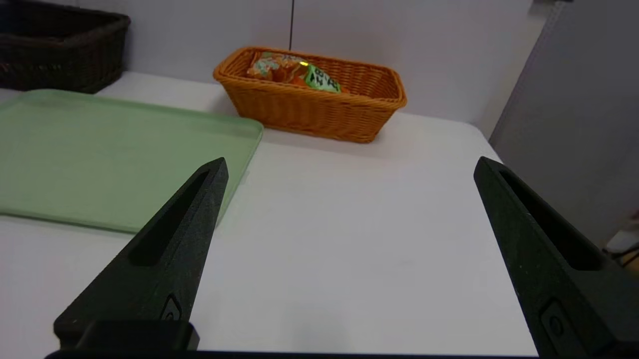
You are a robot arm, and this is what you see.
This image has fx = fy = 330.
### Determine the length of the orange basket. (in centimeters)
26.3 centimetres

